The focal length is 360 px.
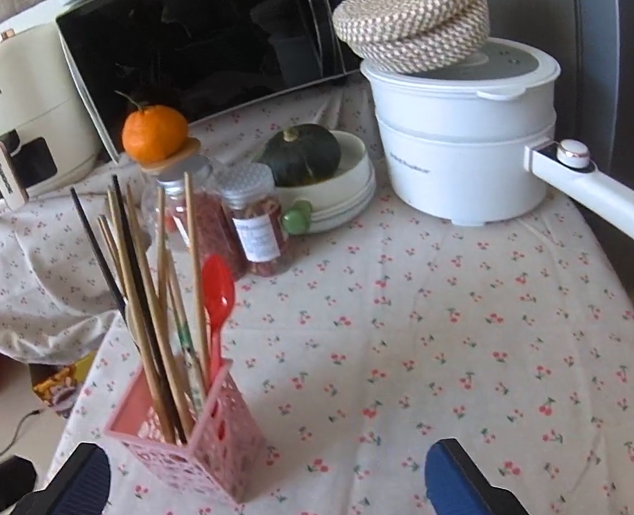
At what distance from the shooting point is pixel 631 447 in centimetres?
26.0

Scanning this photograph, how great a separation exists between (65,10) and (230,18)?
0.770 ft

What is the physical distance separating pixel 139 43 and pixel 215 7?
0.386ft

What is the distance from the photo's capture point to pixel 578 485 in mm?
252

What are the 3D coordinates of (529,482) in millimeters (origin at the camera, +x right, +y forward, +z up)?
(165, 266, -160)

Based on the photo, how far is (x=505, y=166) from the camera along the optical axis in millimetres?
438

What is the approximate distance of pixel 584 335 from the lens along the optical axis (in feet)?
1.173

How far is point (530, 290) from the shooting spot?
1.360ft

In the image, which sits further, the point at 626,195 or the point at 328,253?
the point at 328,253

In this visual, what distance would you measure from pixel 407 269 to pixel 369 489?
0.248 m

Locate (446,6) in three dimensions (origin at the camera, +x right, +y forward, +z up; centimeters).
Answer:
(12.7, 35.2, 24.2)

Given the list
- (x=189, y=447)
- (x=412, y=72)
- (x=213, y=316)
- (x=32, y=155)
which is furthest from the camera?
(x=32, y=155)

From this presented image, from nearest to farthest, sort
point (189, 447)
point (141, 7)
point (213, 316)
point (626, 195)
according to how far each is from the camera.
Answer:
point (189, 447) → point (213, 316) → point (626, 195) → point (141, 7)

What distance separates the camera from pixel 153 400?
285 mm

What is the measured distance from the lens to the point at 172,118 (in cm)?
50.3

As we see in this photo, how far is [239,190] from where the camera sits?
43.8 cm

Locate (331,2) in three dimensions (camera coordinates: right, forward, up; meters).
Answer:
(0.031, 0.579, 0.388)

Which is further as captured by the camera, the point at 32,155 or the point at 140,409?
the point at 32,155

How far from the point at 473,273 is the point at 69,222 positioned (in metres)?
0.594

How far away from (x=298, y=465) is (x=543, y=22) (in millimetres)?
647

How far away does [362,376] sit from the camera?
0.378 m

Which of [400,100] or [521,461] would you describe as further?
[400,100]

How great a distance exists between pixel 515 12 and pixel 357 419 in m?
0.621
